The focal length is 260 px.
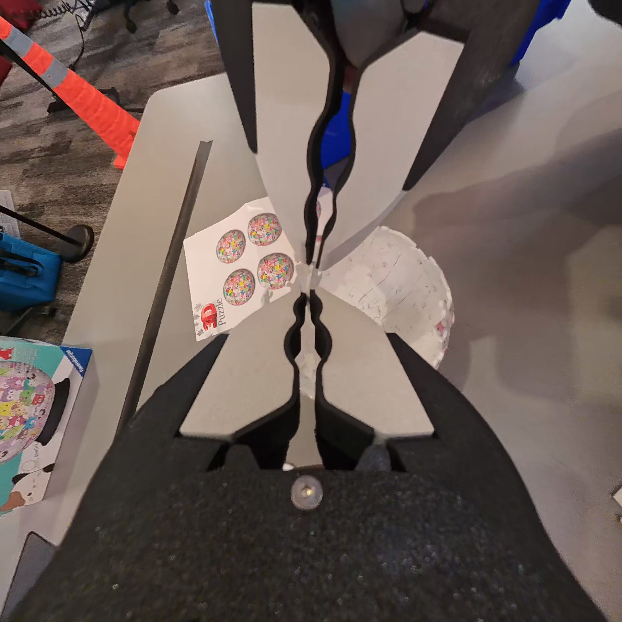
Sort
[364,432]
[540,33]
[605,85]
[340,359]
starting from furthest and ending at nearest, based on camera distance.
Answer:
[540,33]
[605,85]
[340,359]
[364,432]

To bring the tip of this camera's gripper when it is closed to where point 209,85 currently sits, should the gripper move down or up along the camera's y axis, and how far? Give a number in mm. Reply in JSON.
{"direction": "up", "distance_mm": 361}

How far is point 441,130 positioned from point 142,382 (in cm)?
37.7

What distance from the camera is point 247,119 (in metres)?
0.10

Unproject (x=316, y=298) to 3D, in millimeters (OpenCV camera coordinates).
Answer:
(2, -5, 116)

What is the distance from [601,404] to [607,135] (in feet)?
0.76

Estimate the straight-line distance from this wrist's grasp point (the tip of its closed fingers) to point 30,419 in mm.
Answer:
396

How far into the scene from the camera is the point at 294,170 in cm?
10.5

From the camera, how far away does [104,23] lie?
2.17m

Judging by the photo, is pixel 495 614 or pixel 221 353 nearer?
pixel 495 614

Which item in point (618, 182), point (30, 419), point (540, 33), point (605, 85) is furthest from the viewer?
point (30, 419)

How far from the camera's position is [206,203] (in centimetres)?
36.5

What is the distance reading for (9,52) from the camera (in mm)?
1687

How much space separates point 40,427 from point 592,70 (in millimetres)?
706

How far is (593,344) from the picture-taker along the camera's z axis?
0.20m

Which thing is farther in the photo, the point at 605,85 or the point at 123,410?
the point at 123,410

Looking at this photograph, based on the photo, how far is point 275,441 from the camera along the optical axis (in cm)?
7.1

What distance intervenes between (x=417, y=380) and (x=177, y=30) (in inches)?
108.54

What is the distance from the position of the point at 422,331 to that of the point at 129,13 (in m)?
3.40

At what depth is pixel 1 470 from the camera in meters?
0.29

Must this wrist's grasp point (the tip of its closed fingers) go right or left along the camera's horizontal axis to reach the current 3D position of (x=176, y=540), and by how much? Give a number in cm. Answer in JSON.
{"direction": "left", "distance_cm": 2.1}

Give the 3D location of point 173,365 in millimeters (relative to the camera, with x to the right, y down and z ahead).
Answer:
(-166, 66, 316)

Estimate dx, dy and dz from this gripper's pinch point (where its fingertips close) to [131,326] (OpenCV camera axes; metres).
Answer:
(-0.242, 0.030, 0.210)

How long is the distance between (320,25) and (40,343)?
42.9 cm

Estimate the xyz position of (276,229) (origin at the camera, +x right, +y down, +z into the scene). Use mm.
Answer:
(-41, -99, 316)

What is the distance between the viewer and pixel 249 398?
72mm

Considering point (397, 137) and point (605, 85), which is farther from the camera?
point (605, 85)
